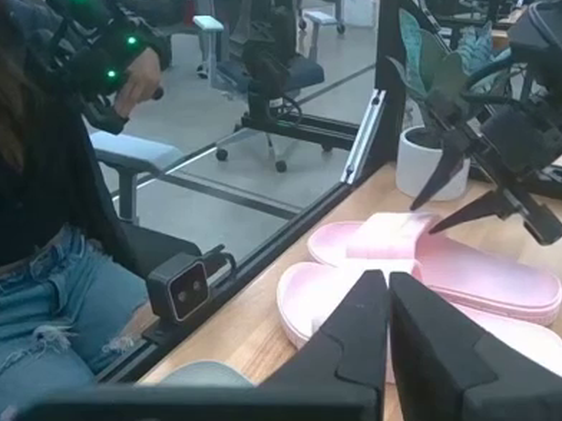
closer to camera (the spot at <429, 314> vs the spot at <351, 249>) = The spot at <429, 314>
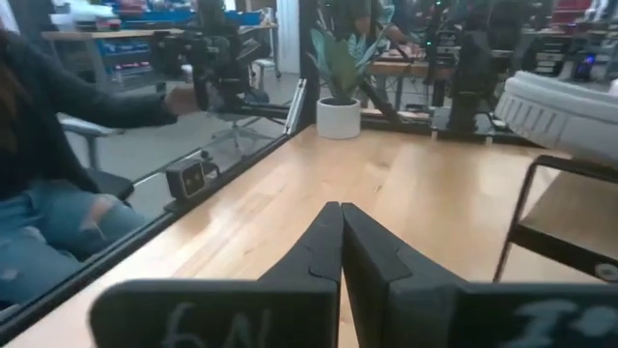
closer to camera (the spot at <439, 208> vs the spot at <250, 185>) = The spot at <439, 208>
